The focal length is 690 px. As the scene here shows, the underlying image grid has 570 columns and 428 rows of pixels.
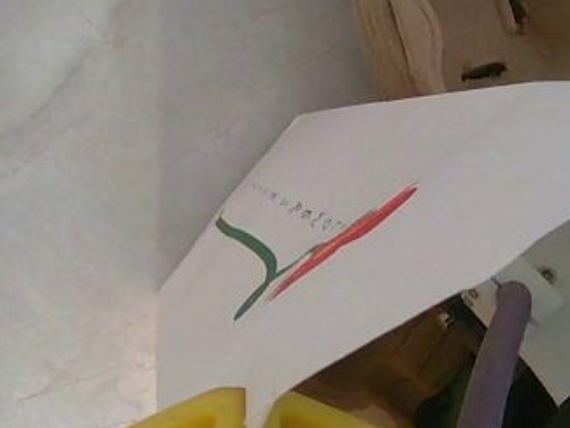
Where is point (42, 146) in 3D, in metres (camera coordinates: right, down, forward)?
(-0.115, -0.032, 0.319)

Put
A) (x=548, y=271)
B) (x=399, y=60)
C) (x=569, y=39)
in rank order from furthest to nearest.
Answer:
(x=569, y=39) > (x=399, y=60) > (x=548, y=271)

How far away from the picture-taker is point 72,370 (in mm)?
322

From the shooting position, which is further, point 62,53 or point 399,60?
point 62,53

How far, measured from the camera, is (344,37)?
352mm

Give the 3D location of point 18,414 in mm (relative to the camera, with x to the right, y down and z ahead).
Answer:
(-123, 93, 316)

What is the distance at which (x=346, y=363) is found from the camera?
31.3 centimetres

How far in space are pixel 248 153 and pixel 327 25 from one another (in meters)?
0.078

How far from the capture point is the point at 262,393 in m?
0.085

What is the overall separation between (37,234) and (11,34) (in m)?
0.096

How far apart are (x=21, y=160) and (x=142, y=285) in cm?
8.2

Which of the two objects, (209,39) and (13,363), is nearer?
(13,363)

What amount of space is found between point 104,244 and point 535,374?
20.0 cm

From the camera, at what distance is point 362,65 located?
1.162 feet

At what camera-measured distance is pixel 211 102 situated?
337mm

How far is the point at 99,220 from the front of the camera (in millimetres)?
325

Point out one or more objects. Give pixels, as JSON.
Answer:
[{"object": "white paper bag", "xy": [391, 216]}]

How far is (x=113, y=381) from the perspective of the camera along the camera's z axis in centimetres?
32.6
